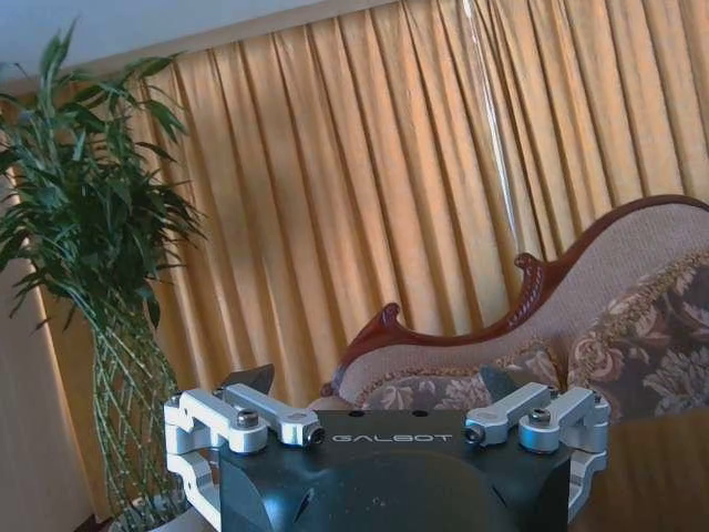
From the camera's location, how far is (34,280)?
158.8 cm

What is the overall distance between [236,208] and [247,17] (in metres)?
0.899

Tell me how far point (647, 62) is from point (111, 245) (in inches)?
103.76

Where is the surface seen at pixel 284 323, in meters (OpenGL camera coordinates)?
(-0.380, -0.271, -2.310)

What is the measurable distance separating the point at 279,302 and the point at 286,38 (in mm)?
1376

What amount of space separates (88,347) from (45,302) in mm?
348

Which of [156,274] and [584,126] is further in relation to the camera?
[584,126]

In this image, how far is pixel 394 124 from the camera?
224.3cm

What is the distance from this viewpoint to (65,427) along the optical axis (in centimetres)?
228.4

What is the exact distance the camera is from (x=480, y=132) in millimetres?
2219

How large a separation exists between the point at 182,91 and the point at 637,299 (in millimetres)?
2285

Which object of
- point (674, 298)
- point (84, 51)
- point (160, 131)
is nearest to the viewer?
point (674, 298)

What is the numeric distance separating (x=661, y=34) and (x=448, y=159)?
1.256m

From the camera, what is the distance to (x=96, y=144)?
1.699 meters

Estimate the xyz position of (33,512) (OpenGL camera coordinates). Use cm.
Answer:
(-149.2, -111.5, -200.8)

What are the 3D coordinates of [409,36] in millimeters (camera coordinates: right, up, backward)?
(274, 1214, -2232)

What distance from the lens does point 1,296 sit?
2090 mm

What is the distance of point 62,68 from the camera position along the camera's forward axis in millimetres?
2000

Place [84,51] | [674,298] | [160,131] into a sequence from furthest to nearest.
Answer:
[160,131]
[84,51]
[674,298]

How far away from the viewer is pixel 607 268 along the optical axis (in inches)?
64.46

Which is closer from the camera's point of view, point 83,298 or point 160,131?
point 83,298

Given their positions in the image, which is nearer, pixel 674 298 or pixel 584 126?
pixel 674 298

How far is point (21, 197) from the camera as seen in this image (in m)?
1.536
